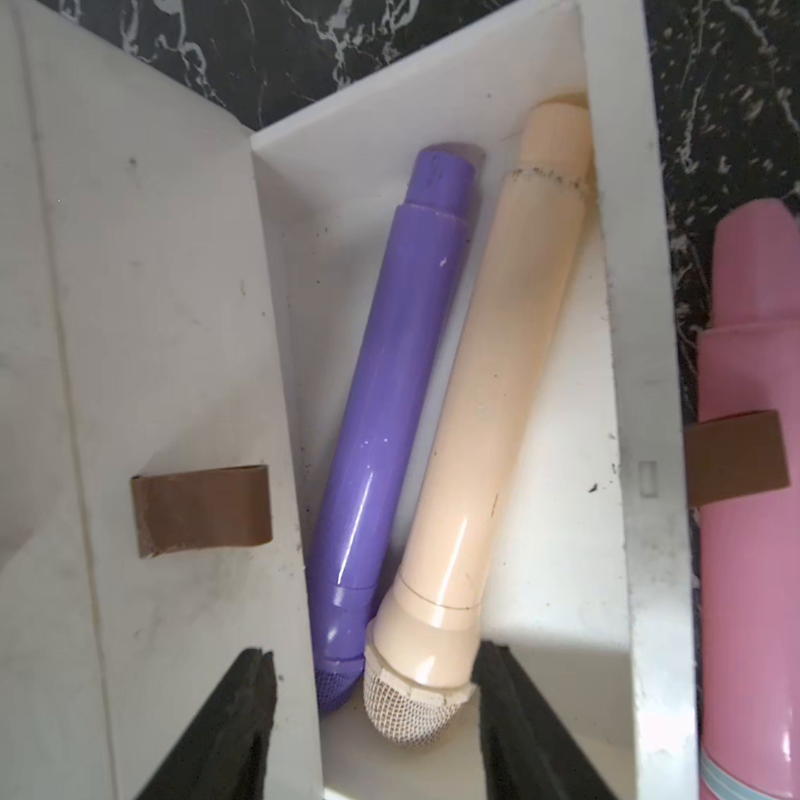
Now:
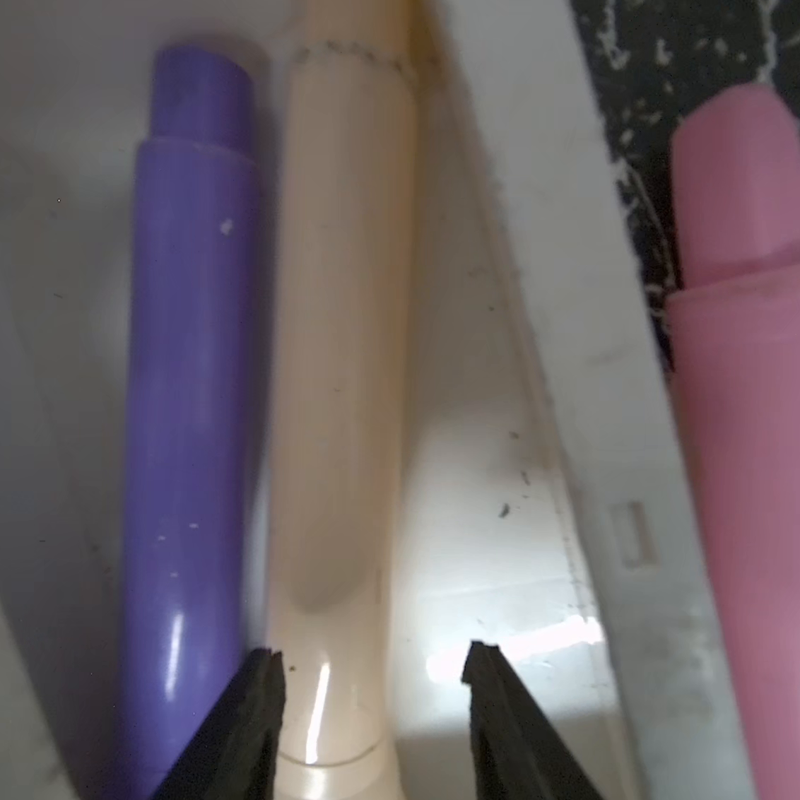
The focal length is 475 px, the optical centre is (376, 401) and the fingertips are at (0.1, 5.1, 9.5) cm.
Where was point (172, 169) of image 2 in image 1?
[416, 224]
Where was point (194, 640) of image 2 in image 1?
[371, 510]
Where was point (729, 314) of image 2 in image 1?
[731, 348]
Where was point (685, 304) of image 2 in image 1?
[706, 339]
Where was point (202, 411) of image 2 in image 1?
[402, 371]
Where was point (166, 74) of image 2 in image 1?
[424, 166]
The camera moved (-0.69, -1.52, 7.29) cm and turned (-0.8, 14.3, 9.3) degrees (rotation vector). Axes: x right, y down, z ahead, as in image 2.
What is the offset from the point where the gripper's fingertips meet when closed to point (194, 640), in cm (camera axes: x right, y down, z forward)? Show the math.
Same point in image 1: (371, 510)
Lens distortion: small
Without the rotation = (371, 510) rotated by (0.8, -14.3, -9.3) degrees = (268, 515)
Shift in y = 515 - 640 = -125 px
Pixels from centre = 515 - 401 = 114 px
Depth = (focal length · move down - pixels from centre · move ahead) / shift = (475 · (-1.52) - 114 · 7.29) / (-125) = (-722 - 831.06) / (-125) = -1553.06 / (-125) = 12.4 cm
Right of the camera ≈ -4.7 cm
Down from the camera ≈ 5.8 cm
From the fingertips = (right, down, depth) - fingertips = (-4.7, 5.8, 12.4) - (0.1, 5.1, 9.5) = (-4.8, 0.7, 2.9) cm
Between the fingers? no
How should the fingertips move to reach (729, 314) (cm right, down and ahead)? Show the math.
Same point in image 1: (731, 348)
Lens distortion: small
Without the rotation = (731, 348) rotated by (0.8, -14.3, -9.3) degrees = (562, 308)
Shift in x = 562 - 729 = -167 px
Pixels from centre = 562 - 376 = 186 px
Depth = (focal length · move right - pixels from centre · move ahead) / shift = (475 · (-0.69) - 186 · 7.29) / (-167) = (-327.75 - 1355.94) / (-167) = -1683.69 / (-167) = 10.1 cm
Right of the camera ≈ 7.5 cm
Down from the camera ≈ -1.7 cm
From the fingertips = (right, down, depth) - fingertips = (7.5, -1.7, 10.1) - (0.1, 5.1, 9.5) = (7.4, -6.8, 0.6) cm
Between the fingers? no
